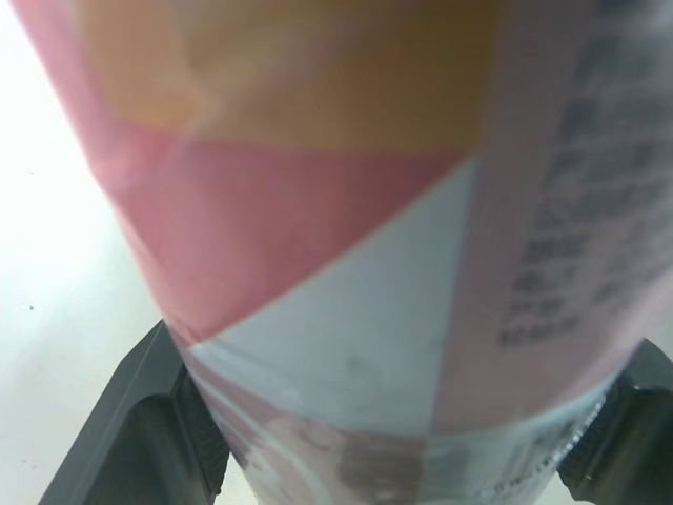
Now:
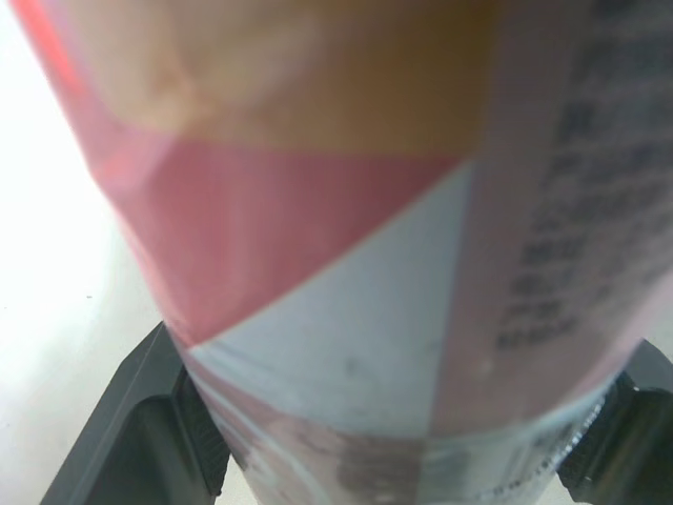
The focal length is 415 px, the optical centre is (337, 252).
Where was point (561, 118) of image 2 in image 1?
moved
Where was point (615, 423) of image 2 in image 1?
on the gripper
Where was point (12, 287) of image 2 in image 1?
out of view
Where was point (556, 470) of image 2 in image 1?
on the gripper
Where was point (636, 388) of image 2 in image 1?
on the gripper
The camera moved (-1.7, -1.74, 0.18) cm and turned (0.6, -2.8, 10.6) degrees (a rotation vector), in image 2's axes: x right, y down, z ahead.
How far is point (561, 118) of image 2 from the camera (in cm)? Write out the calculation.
Match in image 1: it moved, so can't triangulate
Depth by eye ≈ 4.1 cm
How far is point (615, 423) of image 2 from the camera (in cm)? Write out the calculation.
Match in image 1: it moves with the camera, so can't triangulate
Depth by eye ≈ 6.1 cm
